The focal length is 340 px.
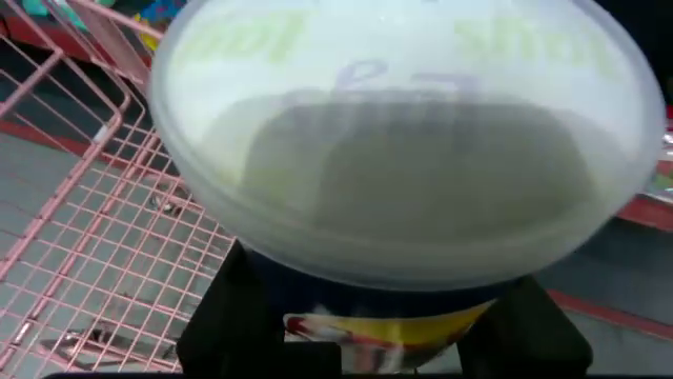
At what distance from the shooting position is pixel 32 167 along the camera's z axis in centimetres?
101.1

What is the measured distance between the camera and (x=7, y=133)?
1.025 metres

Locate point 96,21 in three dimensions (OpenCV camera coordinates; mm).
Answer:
(-242, -176, 340)

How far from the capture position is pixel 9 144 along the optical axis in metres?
1.030

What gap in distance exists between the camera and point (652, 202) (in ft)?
1.801

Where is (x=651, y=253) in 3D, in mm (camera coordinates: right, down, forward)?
(888, 160, 963)

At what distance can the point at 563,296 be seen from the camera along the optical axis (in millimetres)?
903

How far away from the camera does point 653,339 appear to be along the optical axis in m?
0.902

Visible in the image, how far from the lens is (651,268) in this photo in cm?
94.7

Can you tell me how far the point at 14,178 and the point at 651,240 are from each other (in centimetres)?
186.1

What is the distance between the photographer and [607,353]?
88.8 cm

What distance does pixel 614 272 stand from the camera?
935 millimetres

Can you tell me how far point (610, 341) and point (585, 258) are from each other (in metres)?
0.215

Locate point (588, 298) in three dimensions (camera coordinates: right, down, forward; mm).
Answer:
(668, 271, 904)
